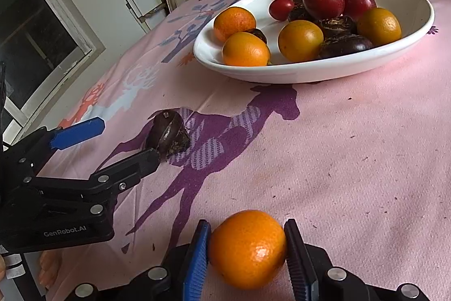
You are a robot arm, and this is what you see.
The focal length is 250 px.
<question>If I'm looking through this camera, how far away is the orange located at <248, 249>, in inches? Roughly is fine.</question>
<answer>4 in</answer>
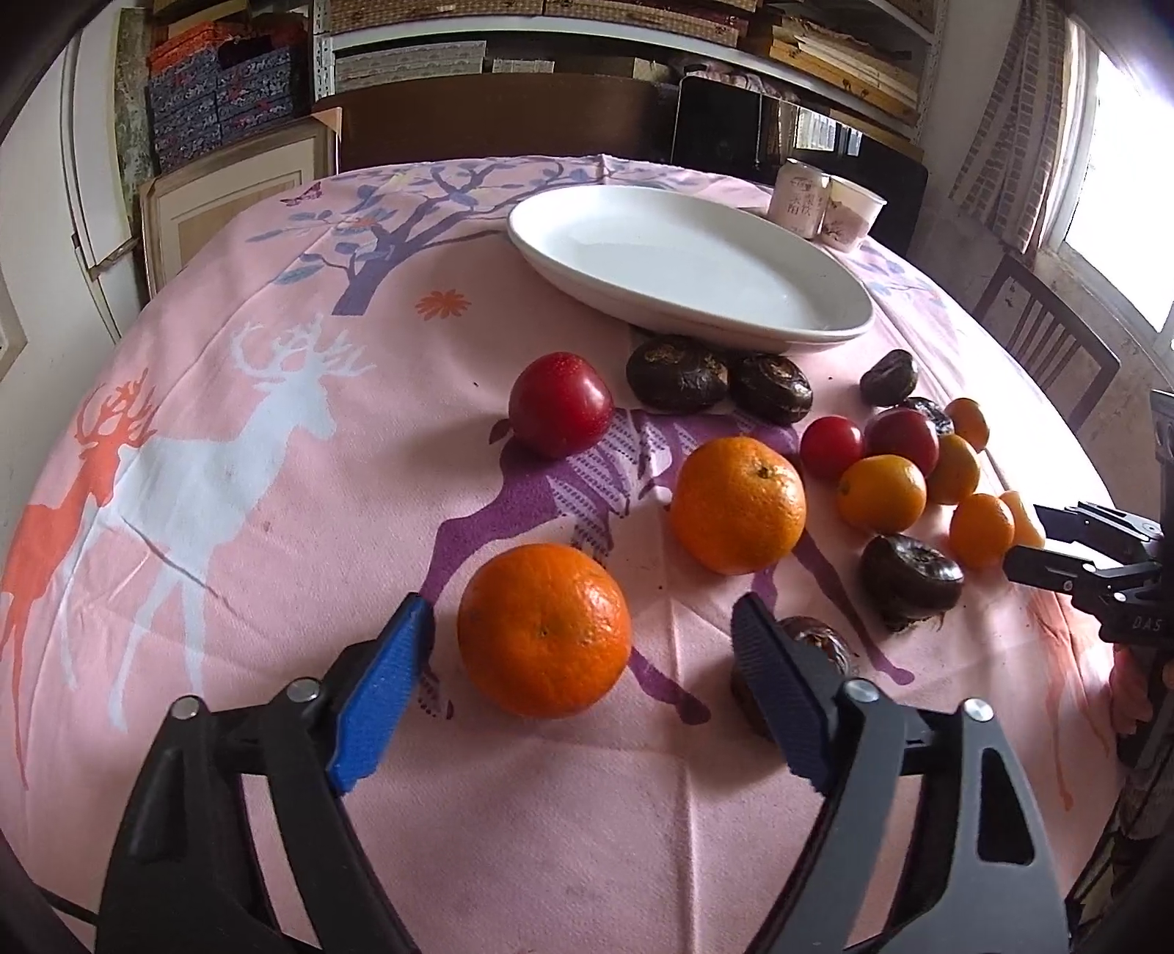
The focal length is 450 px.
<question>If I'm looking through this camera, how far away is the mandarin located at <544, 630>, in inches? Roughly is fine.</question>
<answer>4 in</answer>
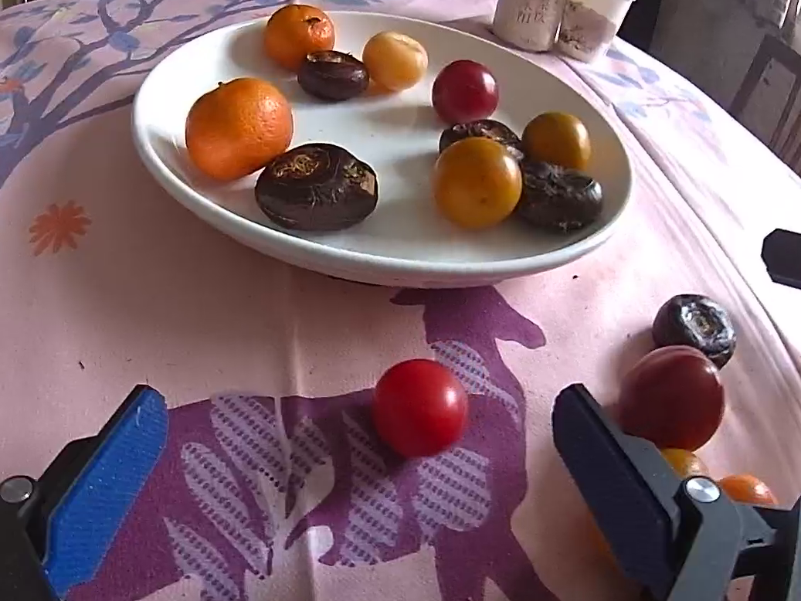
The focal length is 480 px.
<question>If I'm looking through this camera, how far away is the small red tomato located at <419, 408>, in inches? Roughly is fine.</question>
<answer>5 in</answer>
